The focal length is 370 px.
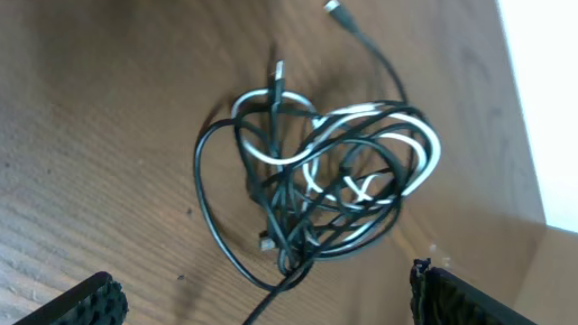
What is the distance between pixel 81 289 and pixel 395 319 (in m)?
0.473

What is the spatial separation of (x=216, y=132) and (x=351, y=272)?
228mm

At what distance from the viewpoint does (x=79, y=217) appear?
0.638 ft

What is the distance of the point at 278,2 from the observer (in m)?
0.255

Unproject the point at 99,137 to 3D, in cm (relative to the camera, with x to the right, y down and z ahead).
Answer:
(-10.4, -1.4, 19.3)

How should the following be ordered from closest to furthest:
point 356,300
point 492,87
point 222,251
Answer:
point 222,251 < point 356,300 < point 492,87

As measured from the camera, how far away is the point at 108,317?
8.8cm

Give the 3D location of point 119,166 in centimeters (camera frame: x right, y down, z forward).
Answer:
(-9.7, 0.2, 20.4)

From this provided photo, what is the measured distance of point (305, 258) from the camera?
9.82 inches

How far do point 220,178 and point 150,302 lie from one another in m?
0.093

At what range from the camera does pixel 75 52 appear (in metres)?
0.178

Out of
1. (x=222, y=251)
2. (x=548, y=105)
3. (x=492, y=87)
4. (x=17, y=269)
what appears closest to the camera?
(x=17, y=269)

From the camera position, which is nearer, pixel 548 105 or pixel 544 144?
pixel 548 105

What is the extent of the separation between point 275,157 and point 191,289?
0.113 m

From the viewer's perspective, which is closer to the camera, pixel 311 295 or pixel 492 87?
pixel 311 295

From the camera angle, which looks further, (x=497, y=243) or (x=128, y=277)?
(x=497, y=243)

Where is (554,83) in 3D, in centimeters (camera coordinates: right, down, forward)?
(39.4, -11.7, 55.7)

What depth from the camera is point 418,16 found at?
37.1 centimetres

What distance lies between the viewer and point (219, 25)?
0.228 metres

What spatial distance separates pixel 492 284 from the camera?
2.369 ft

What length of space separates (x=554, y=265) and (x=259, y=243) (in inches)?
34.78

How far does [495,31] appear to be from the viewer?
0.497 metres

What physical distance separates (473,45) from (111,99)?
43.4cm
